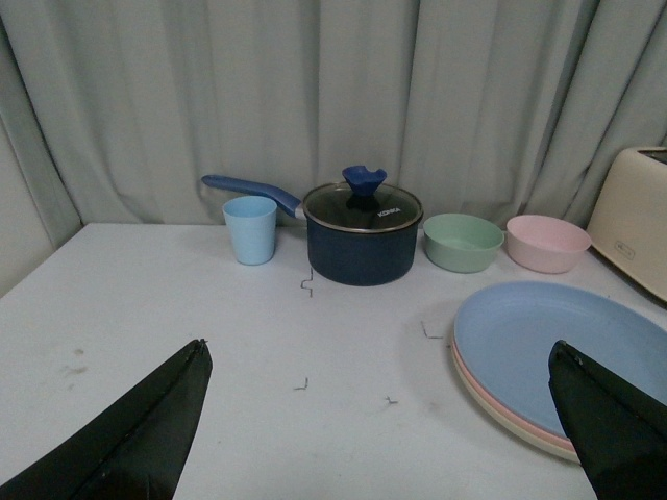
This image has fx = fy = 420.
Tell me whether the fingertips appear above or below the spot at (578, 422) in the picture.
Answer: above
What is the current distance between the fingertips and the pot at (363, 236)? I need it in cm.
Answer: 42.3 cm
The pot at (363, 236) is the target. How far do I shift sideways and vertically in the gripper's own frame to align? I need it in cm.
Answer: right 2.9 cm and down 17.0 cm
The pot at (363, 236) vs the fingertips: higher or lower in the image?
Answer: higher
